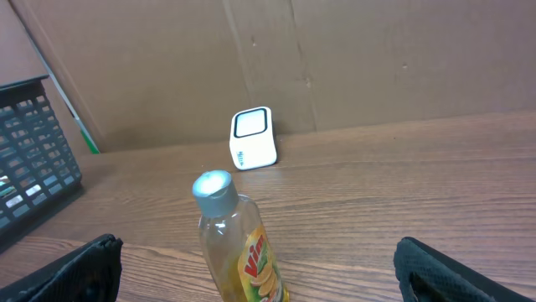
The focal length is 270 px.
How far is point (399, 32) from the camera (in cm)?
49.2
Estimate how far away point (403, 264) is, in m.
0.09
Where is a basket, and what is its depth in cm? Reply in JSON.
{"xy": [39, 170], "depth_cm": 57.2}
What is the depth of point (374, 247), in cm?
30.8
